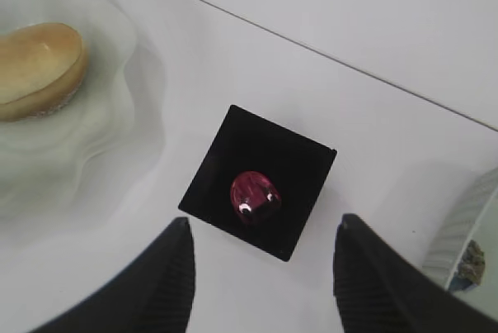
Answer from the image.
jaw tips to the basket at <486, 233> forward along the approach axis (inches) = 6.6
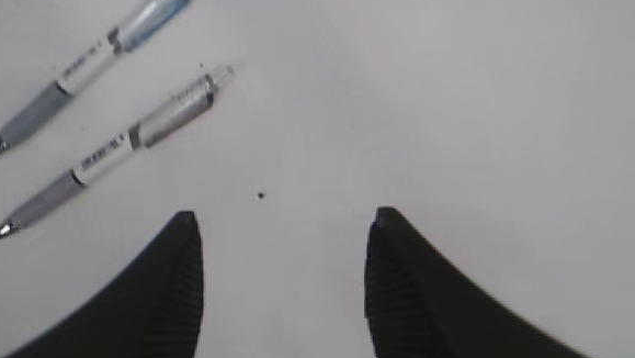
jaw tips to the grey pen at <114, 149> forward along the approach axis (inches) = 5.5
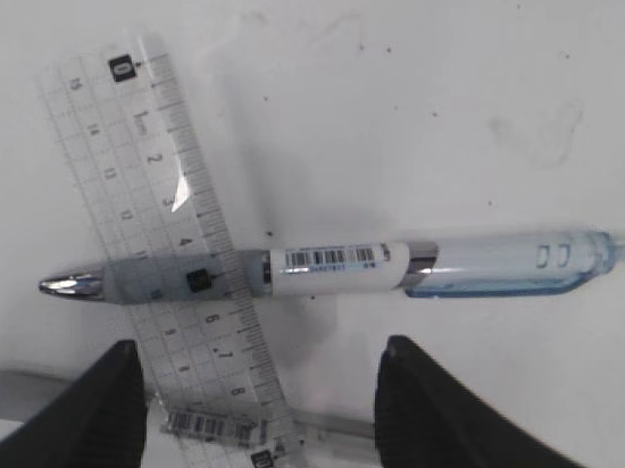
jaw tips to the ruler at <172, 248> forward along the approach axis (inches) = 0.8
